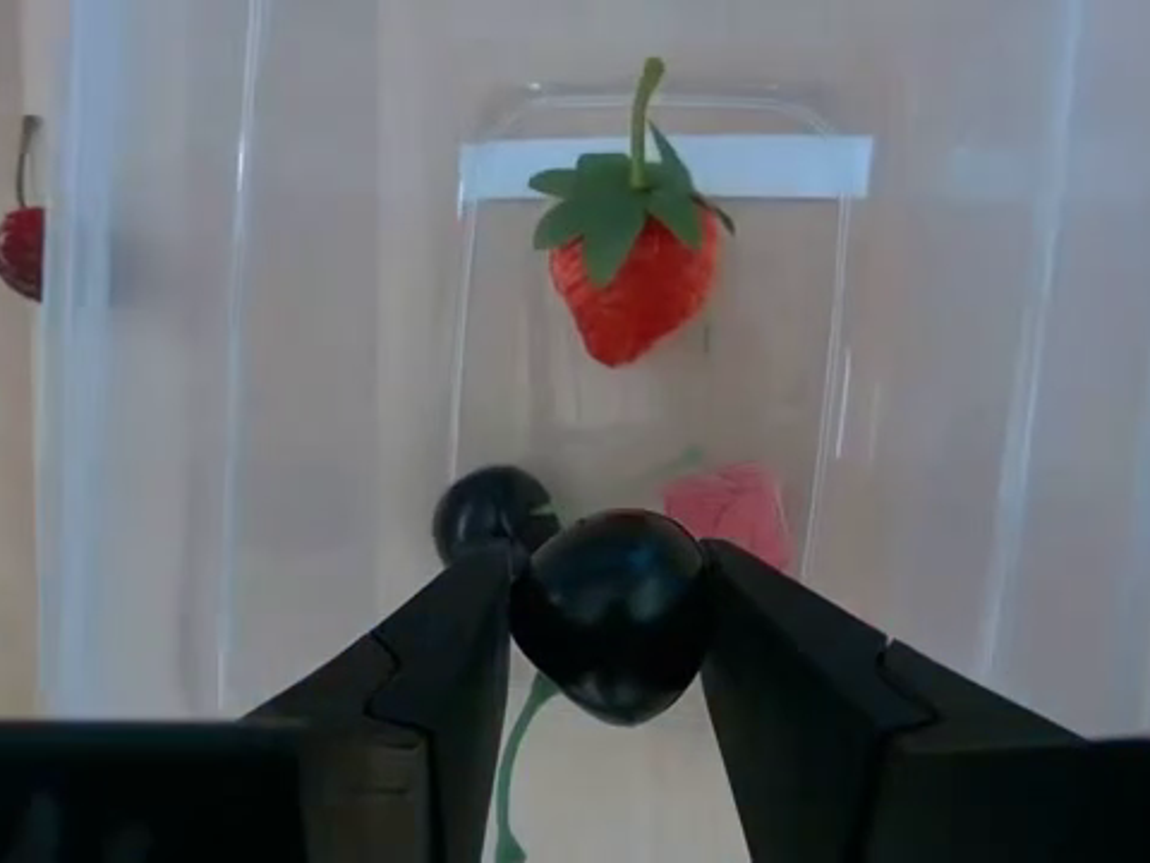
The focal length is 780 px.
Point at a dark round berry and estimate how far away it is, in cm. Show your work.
Location: (607, 610)
Endpoints: (551, 680), (693, 538)
Apparent size = √((693 − 551)² + (680 − 538)²) = 201 px
Actual size ≈ 2.4 cm
Distance from the camera = focal length × actual size ÷ apparent size = 780 × 2.4 ÷ 201 = 9.3 cm
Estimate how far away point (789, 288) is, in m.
0.154
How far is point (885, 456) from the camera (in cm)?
15.2
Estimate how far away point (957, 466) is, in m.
0.149
